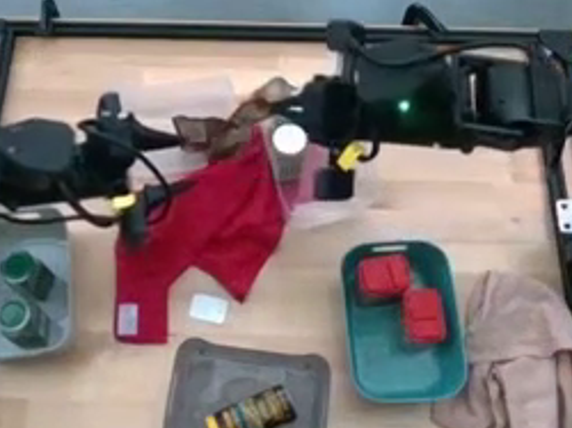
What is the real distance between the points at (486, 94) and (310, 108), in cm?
15.7
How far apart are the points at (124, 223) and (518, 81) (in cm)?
42.6
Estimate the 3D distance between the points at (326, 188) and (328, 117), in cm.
8.6
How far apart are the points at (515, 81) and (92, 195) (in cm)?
45.9
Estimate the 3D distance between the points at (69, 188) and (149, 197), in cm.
8.7
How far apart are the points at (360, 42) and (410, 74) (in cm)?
13.8
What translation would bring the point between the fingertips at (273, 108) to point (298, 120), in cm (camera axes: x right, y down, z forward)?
2.5, 1.4, -3.3
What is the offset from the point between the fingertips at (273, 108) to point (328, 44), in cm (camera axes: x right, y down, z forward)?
5.2, -5.9, -7.2
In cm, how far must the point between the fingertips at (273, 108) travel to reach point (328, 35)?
11.2
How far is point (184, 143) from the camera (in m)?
0.879
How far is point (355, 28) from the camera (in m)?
0.720
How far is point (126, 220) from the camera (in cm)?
79.2
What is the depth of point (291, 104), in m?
0.768
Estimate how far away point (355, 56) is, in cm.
72.5
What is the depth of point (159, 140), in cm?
86.3
